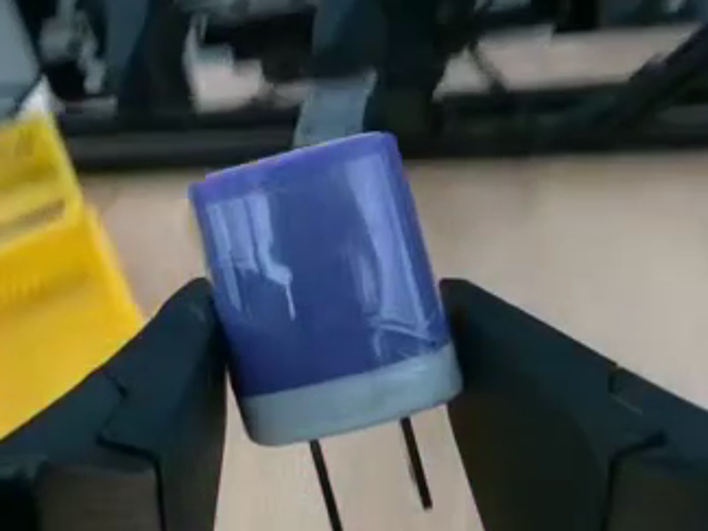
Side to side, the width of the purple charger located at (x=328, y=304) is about 0.027 m.
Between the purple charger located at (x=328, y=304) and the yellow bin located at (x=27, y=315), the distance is 0.405 m.
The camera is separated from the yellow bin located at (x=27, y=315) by 0.453 m.
